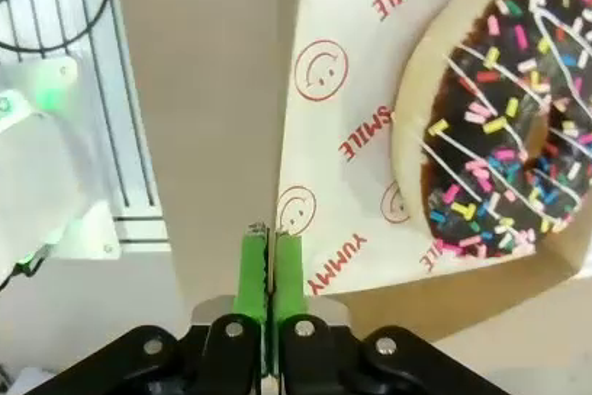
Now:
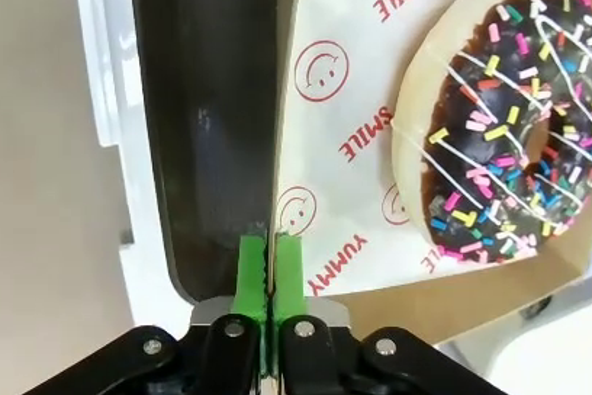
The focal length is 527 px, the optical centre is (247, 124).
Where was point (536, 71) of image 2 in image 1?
moved
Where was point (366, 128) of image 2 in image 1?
moved
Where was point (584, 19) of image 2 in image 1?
moved
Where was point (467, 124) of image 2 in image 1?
moved
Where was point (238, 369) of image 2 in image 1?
on the gripper
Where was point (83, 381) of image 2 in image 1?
on the gripper
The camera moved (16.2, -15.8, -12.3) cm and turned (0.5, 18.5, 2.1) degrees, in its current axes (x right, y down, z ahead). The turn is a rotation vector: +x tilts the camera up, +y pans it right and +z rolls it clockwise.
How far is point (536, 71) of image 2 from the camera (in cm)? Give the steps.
Same point in image 1: it moved, so can't triangulate
Estimated depth ≈ 14.6 cm
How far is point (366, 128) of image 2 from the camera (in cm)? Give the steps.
Same point in image 1: it moved, so can't triangulate
Estimated depth ≈ 16.9 cm
